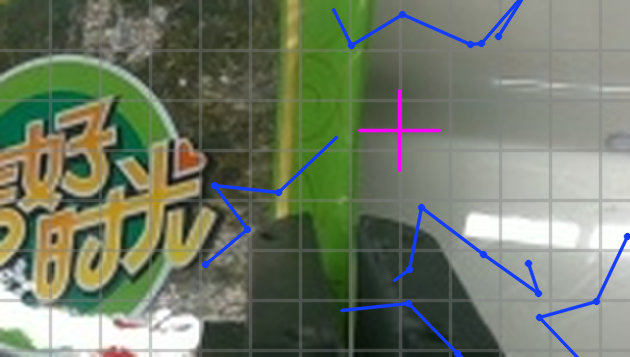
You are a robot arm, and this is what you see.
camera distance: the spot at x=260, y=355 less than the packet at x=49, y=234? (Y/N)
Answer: Y.
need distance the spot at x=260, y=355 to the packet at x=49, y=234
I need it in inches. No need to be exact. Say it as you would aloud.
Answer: Three inches.
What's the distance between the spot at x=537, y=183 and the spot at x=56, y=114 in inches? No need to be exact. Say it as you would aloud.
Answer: Three inches.
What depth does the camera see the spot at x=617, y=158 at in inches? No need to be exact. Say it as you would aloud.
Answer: Six inches.
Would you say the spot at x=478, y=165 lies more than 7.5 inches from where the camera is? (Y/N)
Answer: N.
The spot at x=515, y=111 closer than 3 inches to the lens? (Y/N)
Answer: N.
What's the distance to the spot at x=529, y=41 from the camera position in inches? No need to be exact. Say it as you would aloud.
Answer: Six inches.
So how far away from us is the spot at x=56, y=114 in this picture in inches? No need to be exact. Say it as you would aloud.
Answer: Five inches.
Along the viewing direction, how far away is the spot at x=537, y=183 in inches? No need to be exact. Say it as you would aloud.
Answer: Six inches.
